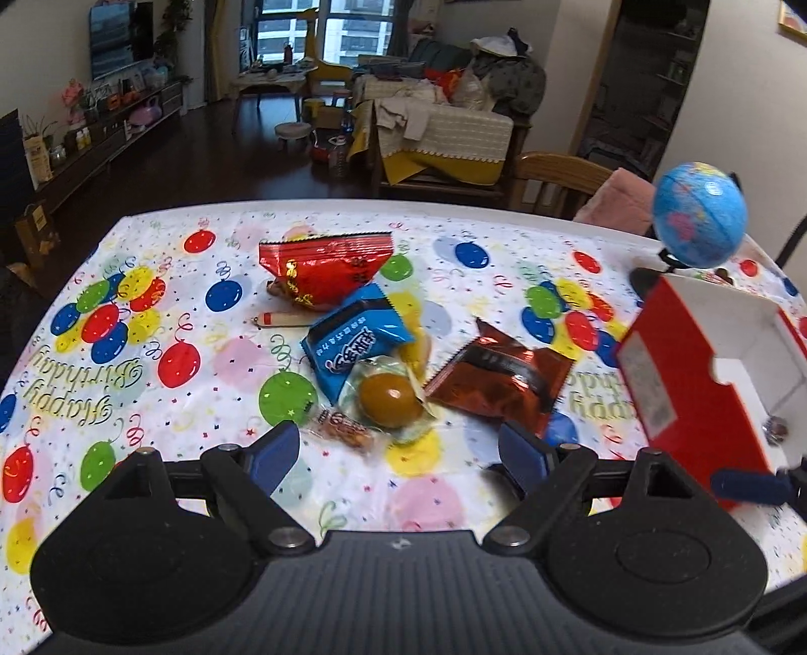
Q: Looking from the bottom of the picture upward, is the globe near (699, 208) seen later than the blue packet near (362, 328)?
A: Yes
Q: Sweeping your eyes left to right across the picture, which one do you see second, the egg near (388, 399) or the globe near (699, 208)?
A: The globe
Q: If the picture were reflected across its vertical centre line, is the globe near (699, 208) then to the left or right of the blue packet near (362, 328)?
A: Left
